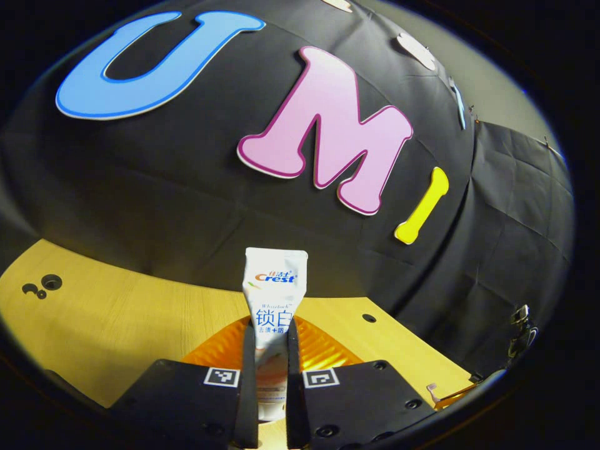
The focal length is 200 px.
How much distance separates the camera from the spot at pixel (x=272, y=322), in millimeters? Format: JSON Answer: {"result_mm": 113}
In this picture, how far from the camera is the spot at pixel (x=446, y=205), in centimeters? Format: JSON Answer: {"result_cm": 65.8}
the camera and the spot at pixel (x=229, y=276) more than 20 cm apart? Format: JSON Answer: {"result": true}
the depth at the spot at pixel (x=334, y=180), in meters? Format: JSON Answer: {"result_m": 0.372}
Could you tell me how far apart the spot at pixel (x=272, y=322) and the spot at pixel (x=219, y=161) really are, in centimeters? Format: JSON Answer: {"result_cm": 25.7}
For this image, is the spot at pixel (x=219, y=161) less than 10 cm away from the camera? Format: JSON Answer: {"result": false}
